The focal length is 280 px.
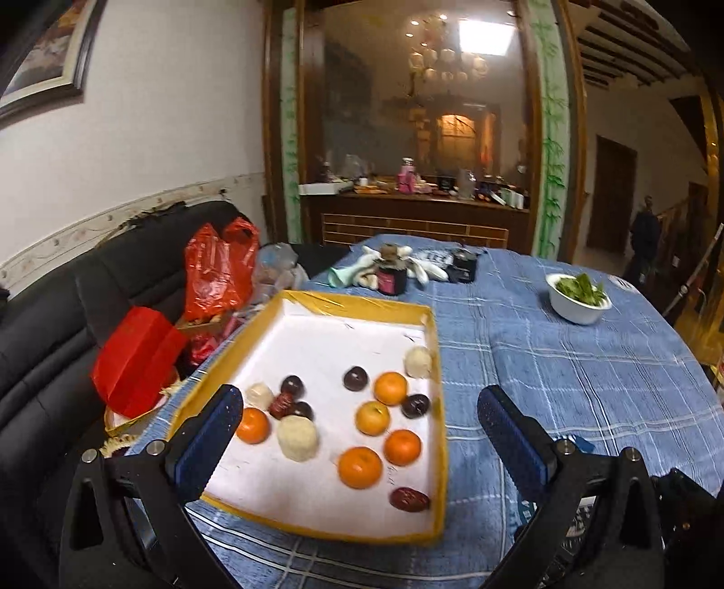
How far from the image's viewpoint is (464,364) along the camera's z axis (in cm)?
33.6

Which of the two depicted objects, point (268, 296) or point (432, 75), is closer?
point (268, 296)

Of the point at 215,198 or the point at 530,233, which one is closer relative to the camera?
the point at 530,233

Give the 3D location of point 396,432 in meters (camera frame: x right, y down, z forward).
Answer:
(0.031, 0.109, 0.221)

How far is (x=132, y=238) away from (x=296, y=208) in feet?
3.461

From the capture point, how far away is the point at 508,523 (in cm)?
14.3

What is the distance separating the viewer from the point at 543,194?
1153mm

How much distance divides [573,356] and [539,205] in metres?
1.222

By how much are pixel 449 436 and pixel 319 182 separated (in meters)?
1.542

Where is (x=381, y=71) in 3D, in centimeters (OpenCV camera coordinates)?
(11.8, -132.7, 116.8)

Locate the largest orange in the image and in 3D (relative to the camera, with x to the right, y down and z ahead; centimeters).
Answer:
[360, 467], at (0.0, 12.6, 19.2)

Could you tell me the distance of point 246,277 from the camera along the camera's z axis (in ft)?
2.843

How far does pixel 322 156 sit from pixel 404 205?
2.135 feet

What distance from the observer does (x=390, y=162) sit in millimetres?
1423

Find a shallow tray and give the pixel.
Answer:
[431, 345]

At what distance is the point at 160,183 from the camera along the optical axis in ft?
3.348

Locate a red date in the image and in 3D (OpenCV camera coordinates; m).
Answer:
[410, 499], at (0.038, 0.148, 0.172)

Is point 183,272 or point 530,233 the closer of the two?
point 183,272

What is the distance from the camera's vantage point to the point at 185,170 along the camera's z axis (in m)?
1.141

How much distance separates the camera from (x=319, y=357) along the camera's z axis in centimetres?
34.5

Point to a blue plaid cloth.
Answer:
(588, 381)
